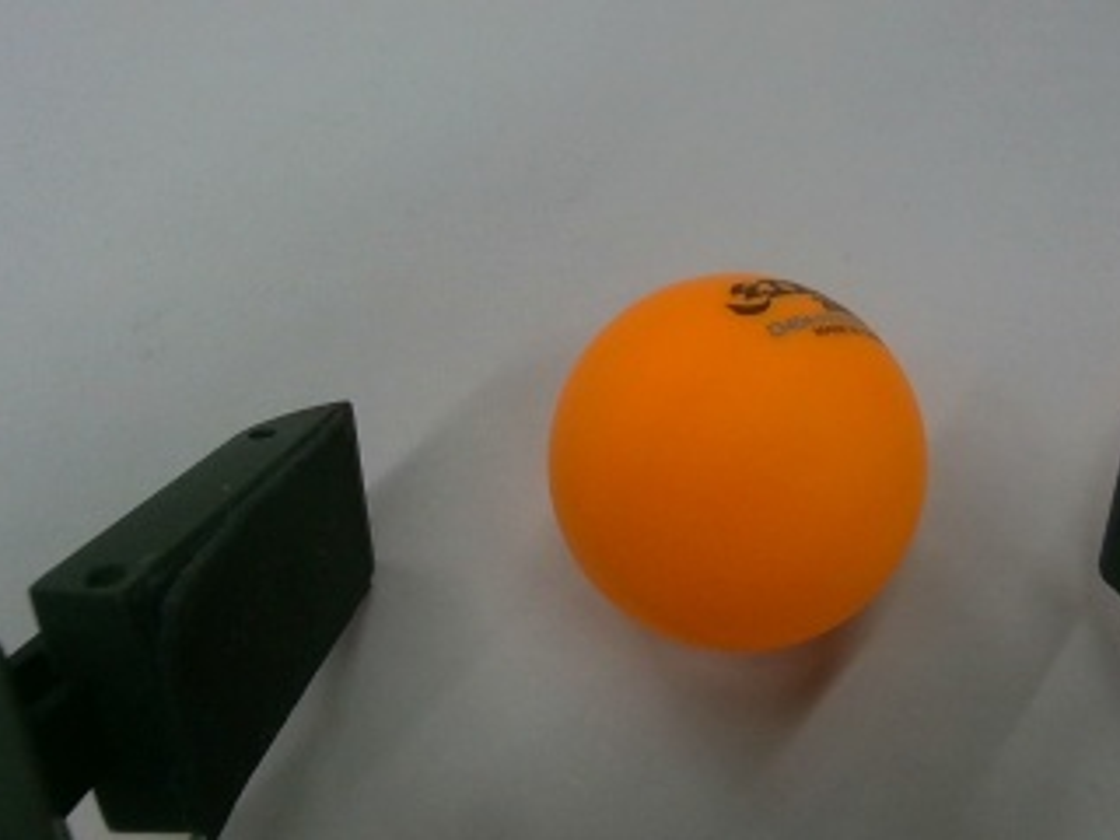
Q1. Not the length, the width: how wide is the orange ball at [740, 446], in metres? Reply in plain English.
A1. A grasp on the orange ball at [740, 446] requires a jaw opening of about 0.038 m.

